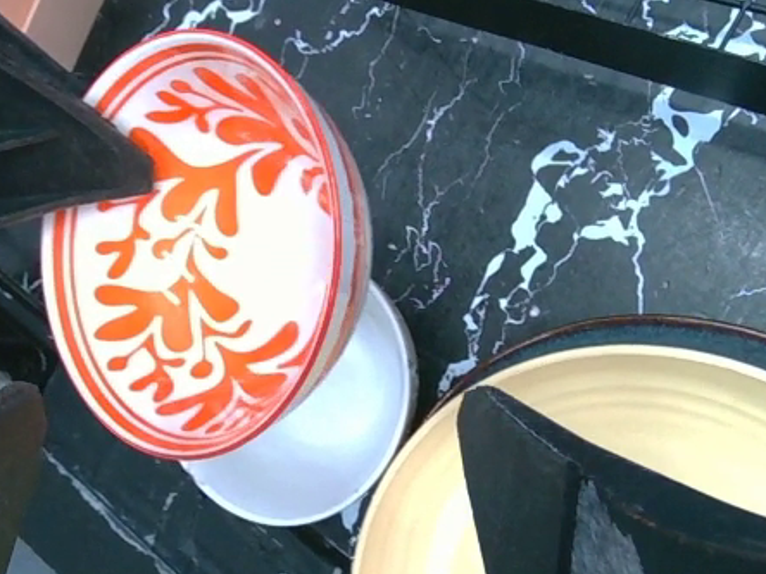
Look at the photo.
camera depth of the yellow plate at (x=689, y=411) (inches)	10
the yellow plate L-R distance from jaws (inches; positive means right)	6
